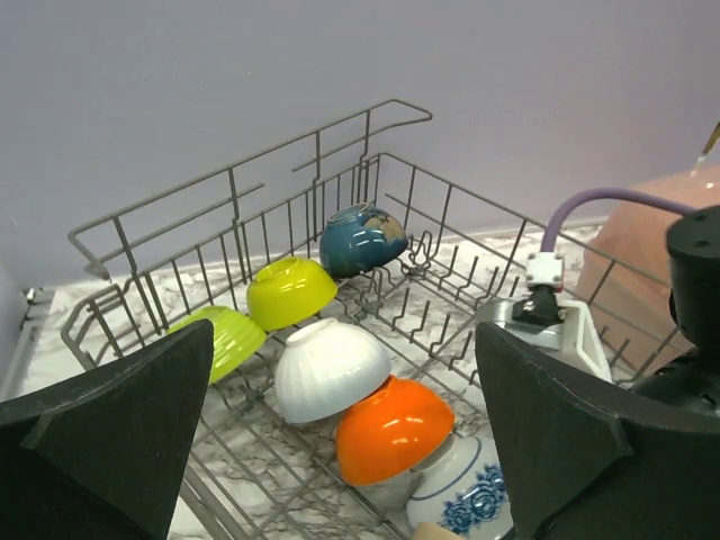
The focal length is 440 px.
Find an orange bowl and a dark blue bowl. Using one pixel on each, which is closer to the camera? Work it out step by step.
Orange bowl: pixel (395, 429), depth ≈ 36.2 cm
Dark blue bowl: pixel (360, 239), depth ≈ 54.7 cm
Depths: 36.2 < 54.7
Closer: orange bowl
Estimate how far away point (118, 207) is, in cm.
58.9
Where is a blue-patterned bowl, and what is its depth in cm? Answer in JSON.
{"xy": [456, 495], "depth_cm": 32.4}
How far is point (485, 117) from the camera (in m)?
0.653
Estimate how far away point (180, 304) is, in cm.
61.9
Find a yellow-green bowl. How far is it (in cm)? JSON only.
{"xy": [290, 289], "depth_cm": 49.4}
